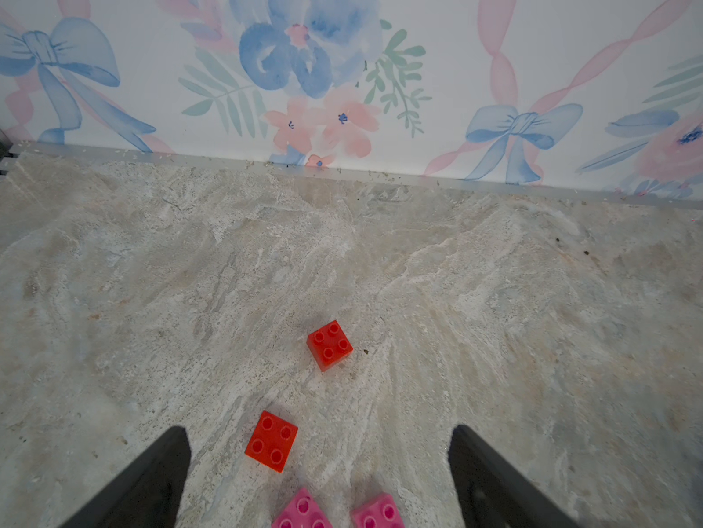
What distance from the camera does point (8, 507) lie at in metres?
0.179

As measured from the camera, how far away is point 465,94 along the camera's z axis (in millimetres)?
376

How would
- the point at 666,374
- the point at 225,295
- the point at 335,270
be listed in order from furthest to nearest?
the point at 666,374, the point at 335,270, the point at 225,295

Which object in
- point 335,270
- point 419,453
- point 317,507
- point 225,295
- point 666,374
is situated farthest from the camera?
point 666,374

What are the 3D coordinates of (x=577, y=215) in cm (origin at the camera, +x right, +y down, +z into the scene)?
(31.9, -6.4, 46.2)

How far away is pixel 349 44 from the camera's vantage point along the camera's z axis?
12.46 inches

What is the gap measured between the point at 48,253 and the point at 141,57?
0.218m

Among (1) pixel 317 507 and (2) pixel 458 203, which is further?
(2) pixel 458 203

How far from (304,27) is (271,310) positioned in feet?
0.890

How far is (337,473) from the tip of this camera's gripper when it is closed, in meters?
0.177

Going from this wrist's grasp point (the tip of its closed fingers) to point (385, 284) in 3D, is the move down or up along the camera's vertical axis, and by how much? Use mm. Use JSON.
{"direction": "up", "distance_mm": 30}

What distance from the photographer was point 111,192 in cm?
32.2

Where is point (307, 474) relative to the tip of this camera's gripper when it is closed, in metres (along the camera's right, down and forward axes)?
(-0.026, 0.106, 0.136)

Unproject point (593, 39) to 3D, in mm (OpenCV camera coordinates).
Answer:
(252, -222, 346)

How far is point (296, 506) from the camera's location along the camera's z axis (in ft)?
0.658

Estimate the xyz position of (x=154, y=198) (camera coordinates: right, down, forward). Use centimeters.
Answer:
(-23.7, -7.3, 33.0)

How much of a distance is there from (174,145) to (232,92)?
0.117 metres

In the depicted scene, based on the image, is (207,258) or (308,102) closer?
(207,258)

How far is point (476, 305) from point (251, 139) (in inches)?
13.48

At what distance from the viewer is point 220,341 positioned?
26.6 centimetres

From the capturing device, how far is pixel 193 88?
0.329m

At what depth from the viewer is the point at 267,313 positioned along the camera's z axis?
0.290 m

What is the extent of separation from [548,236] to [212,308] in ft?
1.423

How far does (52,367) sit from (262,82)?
1.102 feet

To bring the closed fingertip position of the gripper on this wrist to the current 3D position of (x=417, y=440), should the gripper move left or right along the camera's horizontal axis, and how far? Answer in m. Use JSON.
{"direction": "right", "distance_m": 0.066}

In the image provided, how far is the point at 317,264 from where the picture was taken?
1.091 ft
